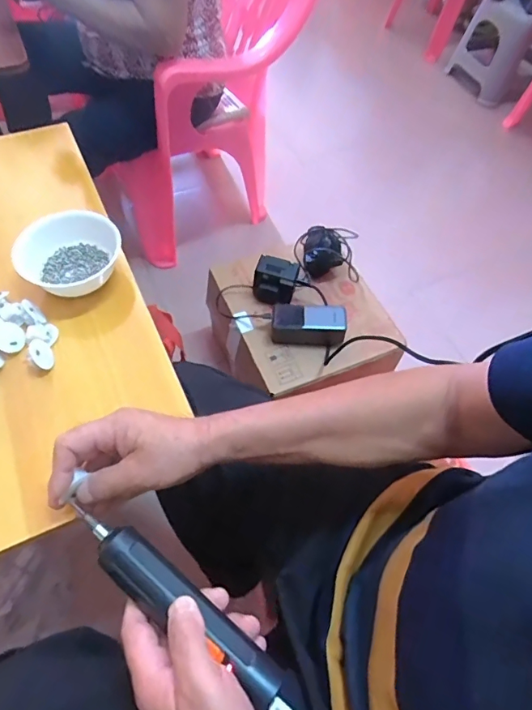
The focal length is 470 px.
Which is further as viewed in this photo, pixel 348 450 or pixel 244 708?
pixel 348 450

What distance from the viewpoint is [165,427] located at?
1.321 feet

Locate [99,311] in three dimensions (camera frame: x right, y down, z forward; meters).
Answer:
(-0.193, -0.051, 0.540)

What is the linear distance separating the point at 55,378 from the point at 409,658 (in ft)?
1.297

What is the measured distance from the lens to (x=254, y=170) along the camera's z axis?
117.7 cm

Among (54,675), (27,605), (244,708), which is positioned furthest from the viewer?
(27,605)

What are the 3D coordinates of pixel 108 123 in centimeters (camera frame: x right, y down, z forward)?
(-33.5, -49.2, 96.7)

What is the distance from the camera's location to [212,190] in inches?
58.22

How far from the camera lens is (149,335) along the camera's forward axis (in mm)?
512

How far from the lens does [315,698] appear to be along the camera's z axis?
15.73 inches

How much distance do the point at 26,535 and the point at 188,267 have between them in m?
0.856

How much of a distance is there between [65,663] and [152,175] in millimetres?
921

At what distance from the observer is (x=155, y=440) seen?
39.1cm

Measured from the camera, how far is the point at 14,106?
1122 millimetres

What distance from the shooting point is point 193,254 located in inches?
45.62

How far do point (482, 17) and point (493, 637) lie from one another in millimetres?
2126

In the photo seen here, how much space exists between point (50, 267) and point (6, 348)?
0.116 metres

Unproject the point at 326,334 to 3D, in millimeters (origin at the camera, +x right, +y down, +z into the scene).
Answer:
(106, -37, 825)

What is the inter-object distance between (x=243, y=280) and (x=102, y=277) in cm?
39.9

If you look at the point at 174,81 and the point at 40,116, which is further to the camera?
the point at 40,116

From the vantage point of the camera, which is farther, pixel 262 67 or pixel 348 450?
pixel 262 67

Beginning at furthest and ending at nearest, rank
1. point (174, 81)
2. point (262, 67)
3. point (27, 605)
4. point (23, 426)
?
point (262, 67), point (174, 81), point (27, 605), point (23, 426)

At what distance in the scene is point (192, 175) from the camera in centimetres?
139.6
